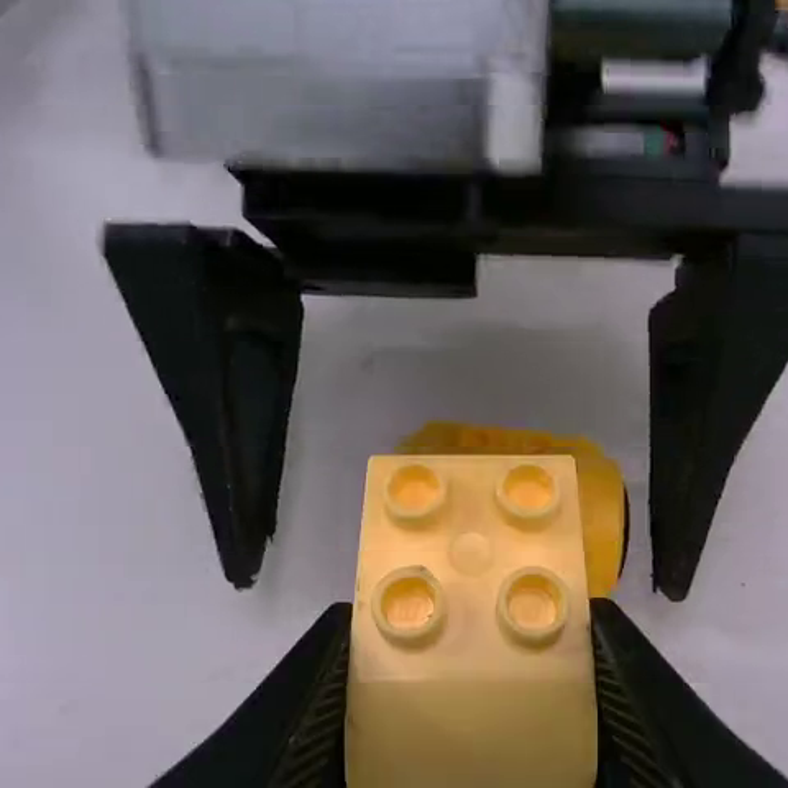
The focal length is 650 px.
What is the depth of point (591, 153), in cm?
11.8
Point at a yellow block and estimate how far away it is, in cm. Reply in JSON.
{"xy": [470, 660], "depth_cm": 8.1}
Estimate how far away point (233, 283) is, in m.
0.14
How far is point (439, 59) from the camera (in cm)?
6.2
